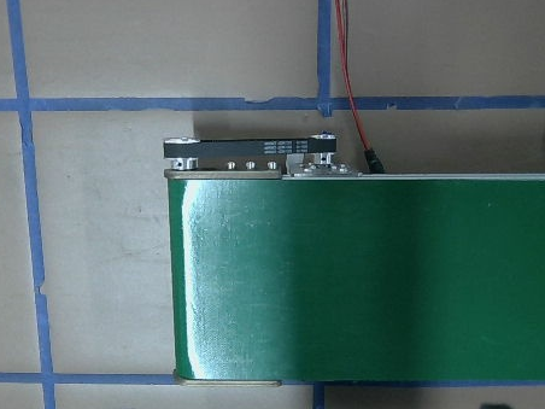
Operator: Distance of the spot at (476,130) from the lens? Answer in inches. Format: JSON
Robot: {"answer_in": 17.6}
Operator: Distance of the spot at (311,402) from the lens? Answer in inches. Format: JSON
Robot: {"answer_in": 19.4}
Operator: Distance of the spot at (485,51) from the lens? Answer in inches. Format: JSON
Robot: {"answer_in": 17.2}
